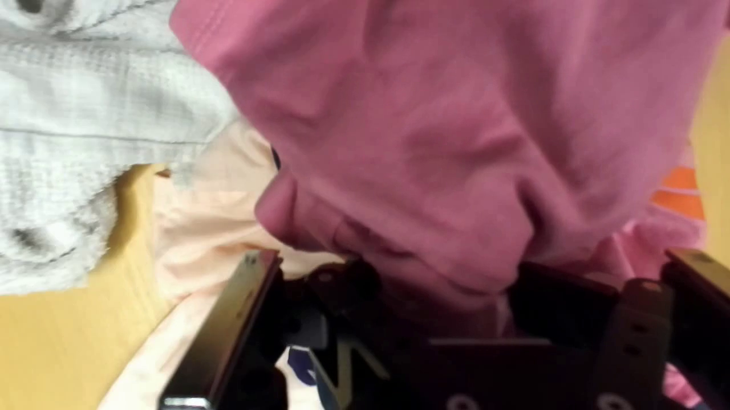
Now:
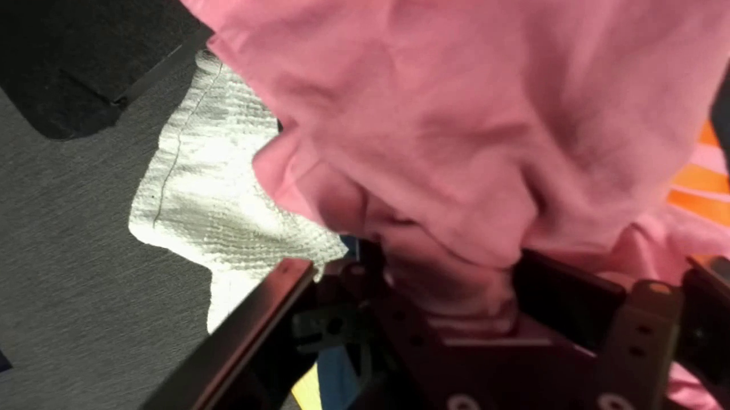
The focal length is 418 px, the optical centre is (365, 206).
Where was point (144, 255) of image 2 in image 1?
out of view
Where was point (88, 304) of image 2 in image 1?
out of view
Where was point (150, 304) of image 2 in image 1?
out of view
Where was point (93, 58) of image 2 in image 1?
out of view
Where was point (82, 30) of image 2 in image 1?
out of view
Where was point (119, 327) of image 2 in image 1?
out of view
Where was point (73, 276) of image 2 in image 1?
out of view
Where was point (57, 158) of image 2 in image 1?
out of view
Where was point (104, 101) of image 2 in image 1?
out of view
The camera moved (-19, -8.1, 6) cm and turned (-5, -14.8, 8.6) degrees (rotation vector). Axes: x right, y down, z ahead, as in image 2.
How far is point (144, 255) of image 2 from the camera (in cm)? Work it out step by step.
Same point in image 1: out of view, so can't triangulate
Depth ≈ 114.4 cm
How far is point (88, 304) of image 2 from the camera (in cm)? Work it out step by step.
Same point in image 1: out of view, so can't triangulate
Depth ≈ 123.3 cm
